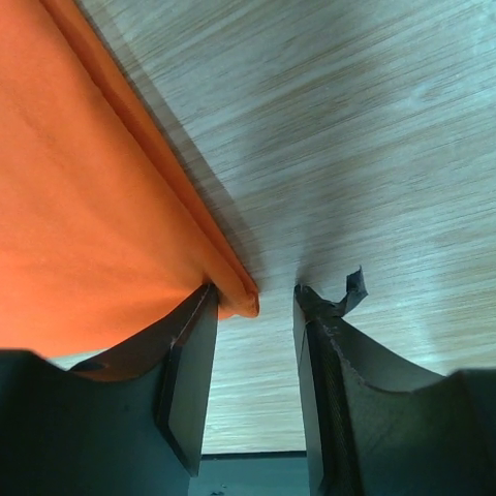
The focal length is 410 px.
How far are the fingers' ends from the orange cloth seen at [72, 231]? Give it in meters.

0.068

